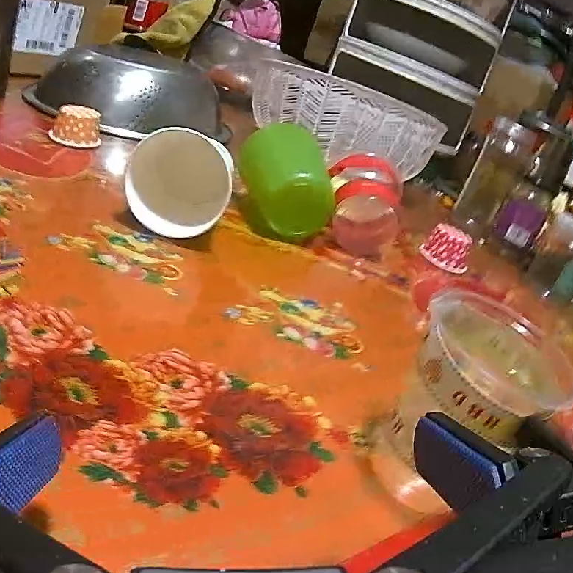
If this photo were printed as a transparency, would the metal colander appear on the right or left when viewed face-down?
Answer:
Right.
Moving straight from the camera at a steady speed, which of the metal colander or the white paper cup seen at (180, 191) would be reached later?
Answer:
The metal colander.
In a re-render with exponential distance fog, which would show weaker contrast, the metal colander or the white paper cup seen at (180, 191)?
Answer:
The metal colander.
Would the right arm have the shorter reach to the metal colander, if arms stood at the photo's left and right edges?
Answer:
No.
If every pixel's x is replaced by the image width minus x, which side of the white paper cup seen at (180, 191) does the green cup seen at (285, 191) land on, right or left?
Answer:
Left.
Would a leftward swipe starting at the green cup seen at (285, 191), as seen by the camera, head toward the white paper cup seen at (180, 191)?
Answer:
Yes.
